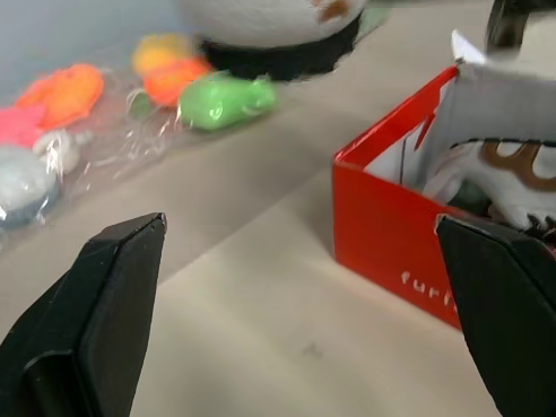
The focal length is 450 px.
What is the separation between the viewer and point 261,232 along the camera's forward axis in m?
0.304

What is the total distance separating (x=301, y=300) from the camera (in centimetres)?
25.7

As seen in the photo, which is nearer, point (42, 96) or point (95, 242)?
point (95, 242)

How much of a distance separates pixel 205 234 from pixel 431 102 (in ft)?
0.558

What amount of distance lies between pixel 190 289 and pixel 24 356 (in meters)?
0.218

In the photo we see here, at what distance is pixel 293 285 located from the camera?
10.46 inches

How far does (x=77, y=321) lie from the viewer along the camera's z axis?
6.1 centimetres

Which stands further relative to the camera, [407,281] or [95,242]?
[407,281]

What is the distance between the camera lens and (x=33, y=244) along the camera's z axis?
0.327 metres

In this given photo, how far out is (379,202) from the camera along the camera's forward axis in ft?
0.684

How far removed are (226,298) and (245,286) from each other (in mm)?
14

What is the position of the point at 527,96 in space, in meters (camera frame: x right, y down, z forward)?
(0.149, -0.067, 0.268)

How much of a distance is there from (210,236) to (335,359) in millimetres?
125

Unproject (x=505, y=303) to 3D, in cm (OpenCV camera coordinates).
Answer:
(3.9, 1.6, 7.7)

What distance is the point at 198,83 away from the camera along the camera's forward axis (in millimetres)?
407

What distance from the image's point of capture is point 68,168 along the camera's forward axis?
0.361m

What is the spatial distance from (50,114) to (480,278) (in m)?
0.431

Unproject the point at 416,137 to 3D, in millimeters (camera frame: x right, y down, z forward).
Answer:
(83, -43, 272)

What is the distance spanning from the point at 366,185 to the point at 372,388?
96 mm

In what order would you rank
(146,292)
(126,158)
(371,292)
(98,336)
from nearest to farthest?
(98,336) < (146,292) < (371,292) < (126,158)

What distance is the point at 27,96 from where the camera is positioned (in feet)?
1.471

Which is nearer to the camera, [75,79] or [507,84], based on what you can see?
[507,84]

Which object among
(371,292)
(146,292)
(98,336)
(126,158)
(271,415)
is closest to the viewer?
(98,336)
